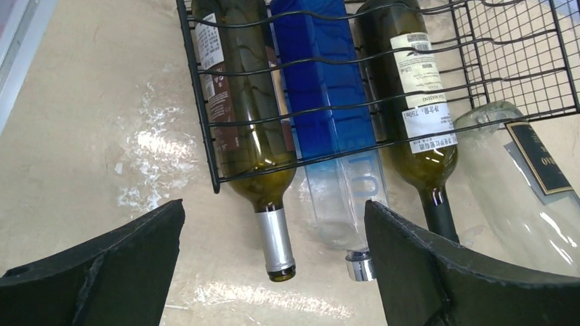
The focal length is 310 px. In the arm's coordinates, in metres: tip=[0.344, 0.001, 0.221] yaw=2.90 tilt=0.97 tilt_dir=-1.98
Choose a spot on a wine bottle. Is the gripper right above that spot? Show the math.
Wine bottle: pixel (535, 211)
Spot straight below the gripper: (241, 197)
Error right in the picture: about 0.274 m
Error up in the picture: about -0.014 m
Picture right, in the arm's axes = (cos(yaw), sin(yaw)) = (cos(2.90), sin(2.90)) = (-0.971, 0.239)
Picture up, in the arm's axes = (-sin(yaw), cos(yaw)) = (-0.239, -0.971)
Move = error right * picture right + error up * picture up = 0.274 * (-0.971, 0.239) + (-0.014) * (-0.239, -0.971) = (-0.263, 0.079) m
Goal = tip + move = (0.344, 0.001) + (-0.263, 0.079) = (0.081, 0.080) m
Length of the move = sqrt((-0.263)^2 + 0.079^2) = 0.275 m
Lined up (within 0.02 m)? 0.275 >= 0.02, so no
